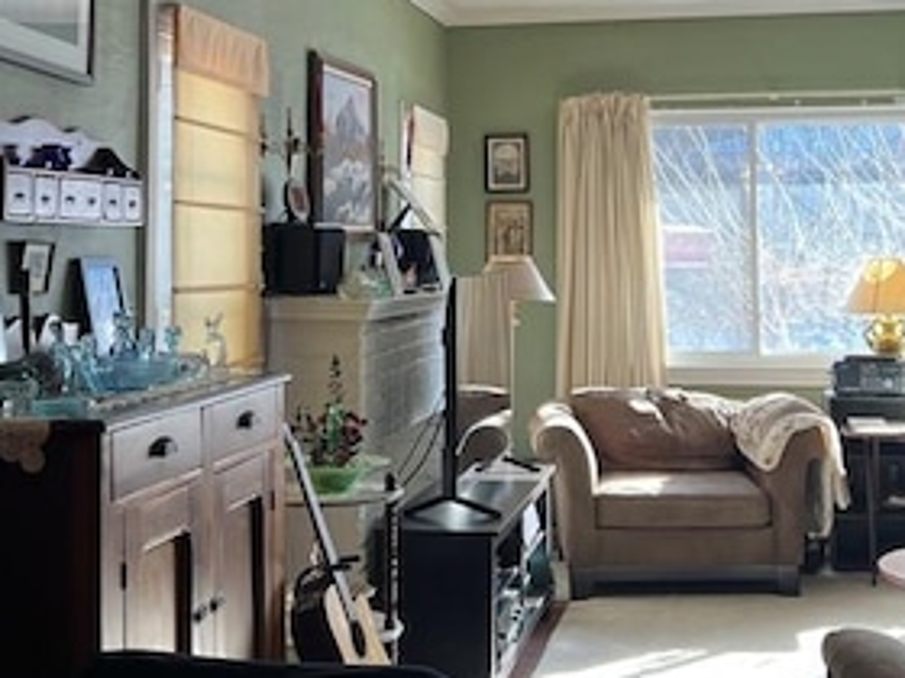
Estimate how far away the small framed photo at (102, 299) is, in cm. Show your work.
Edge pixels: (93, 256), (109, 352)
True size ~ 22.6 cm
Apparent size = sqrt((109 - 93)**2 + (352 - 256)**2) = 97 px
Focal length ~ 1440 px
Depth = focal length * true size / apparent size = 1440 * 22.6 / 97 = 335.5 cm
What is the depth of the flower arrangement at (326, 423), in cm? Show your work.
Edge pixels: (334, 355), (334, 468)
True size ~ 33.2 cm
Apparent size = 468 - 355 = 113 px
Depth = focal length * true size / apparent size = 1440 * 33.2 / 113 = 423.1 cm
